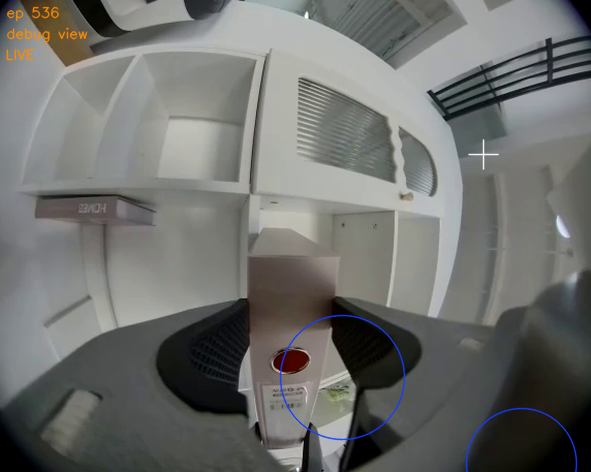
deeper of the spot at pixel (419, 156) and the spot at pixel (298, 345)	spot at pixel (419, 156)
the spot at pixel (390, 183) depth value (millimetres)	306
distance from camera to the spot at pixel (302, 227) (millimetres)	517
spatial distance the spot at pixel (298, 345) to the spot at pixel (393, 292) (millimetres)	724
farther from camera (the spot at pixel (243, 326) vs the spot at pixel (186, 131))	spot at pixel (186, 131)
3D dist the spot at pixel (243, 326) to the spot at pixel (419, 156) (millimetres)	605
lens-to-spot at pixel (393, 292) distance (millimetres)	633
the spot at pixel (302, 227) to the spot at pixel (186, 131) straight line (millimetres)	485
